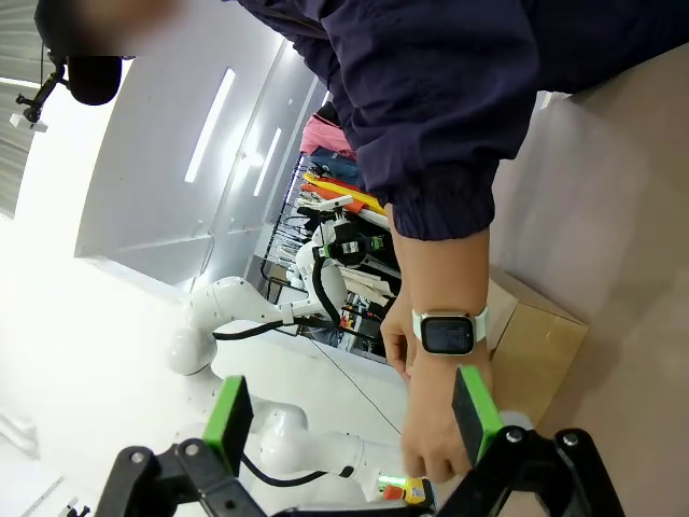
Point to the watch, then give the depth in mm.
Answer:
(449, 331), 287 mm

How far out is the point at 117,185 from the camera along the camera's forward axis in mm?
2159

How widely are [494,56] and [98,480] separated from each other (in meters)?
3.011

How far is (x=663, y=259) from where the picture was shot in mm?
235

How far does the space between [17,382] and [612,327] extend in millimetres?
3140

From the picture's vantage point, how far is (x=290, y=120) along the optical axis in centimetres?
543.6

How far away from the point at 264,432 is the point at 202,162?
3.050m

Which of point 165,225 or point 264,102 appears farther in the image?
point 264,102

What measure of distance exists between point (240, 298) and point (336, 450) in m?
0.432

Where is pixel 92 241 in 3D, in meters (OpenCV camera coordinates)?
(-1.561, -0.137, 2.057)

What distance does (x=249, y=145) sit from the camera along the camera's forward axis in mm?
4369

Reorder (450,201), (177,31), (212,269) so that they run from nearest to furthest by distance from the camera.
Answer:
(450,201) → (177,31) → (212,269)

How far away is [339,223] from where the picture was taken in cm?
82.4

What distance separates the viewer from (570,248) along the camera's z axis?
1.267 feet

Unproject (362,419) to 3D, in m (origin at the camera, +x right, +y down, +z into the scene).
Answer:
(0.082, 0.764, 1.820)

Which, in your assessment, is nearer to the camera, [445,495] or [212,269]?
[445,495]

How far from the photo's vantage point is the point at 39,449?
202.2cm

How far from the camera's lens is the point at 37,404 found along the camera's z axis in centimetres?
196.7
